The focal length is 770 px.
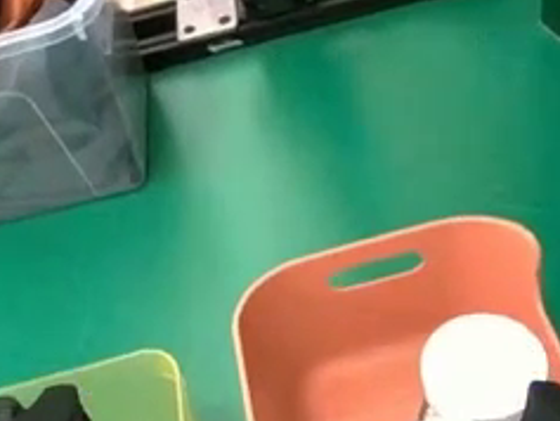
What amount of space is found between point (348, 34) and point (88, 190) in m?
0.24

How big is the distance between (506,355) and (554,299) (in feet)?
0.51

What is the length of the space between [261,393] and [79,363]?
0.16 metres

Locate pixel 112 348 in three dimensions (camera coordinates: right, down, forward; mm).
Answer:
(-104, 86, 463)

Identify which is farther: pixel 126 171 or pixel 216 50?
pixel 216 50

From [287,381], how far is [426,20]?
344mm

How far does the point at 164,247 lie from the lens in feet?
1.69

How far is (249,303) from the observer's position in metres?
0.36

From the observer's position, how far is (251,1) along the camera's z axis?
0.66m

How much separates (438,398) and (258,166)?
0.977 ft

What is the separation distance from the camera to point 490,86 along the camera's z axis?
0.56 metres

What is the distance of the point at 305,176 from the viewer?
1.744ft

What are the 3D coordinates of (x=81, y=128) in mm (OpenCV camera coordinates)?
(-132, -53, 511)

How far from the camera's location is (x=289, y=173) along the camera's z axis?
1.762ft

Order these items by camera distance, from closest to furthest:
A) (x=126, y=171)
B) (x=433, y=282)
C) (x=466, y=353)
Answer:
(x=466, y=353) < (x=433, y=282) < (x=126, y=171)

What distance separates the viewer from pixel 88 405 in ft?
1.27

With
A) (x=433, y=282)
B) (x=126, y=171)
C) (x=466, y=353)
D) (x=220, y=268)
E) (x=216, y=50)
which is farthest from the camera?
(x=216, y=50)

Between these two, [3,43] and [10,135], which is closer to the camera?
[3,43]

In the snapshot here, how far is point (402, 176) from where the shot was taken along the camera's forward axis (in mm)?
512

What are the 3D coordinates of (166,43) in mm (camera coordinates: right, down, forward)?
(-96, -138, 656)

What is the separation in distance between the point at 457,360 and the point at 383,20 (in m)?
0.41

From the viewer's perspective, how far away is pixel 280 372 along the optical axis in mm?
391

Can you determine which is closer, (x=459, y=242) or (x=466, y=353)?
(x=466, y=353)
